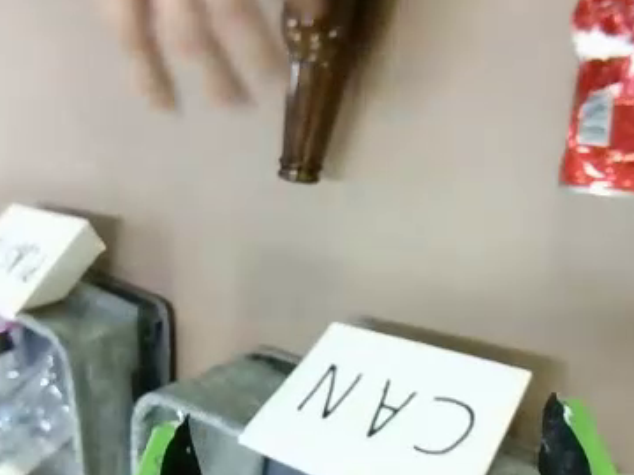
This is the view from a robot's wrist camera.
does the point at column 548, row 129 exceed 560 millimetres in distance from the camera
Yes or no?
no

please estimate depth for the point at column 131, row 287
Measure in millimeters.
Somewhere near 512 millimetres.

camera distance: the point at column 619, row 299 less than the point at column 252, row 372? Yes or no?
yes

Work out how far the point at column 555, row 245 is from the camera's viewpoint. Measure in millimeters.
Approximately 328 millimetres.

From this vantage point, how far off is the point at column 185, row 122? Measure in millimeters.
That's 462 millimetres.

Tell me the distance from the viewpoint to the point at column 95, row 428. Measure in millimeters.
About 433 millimetres.

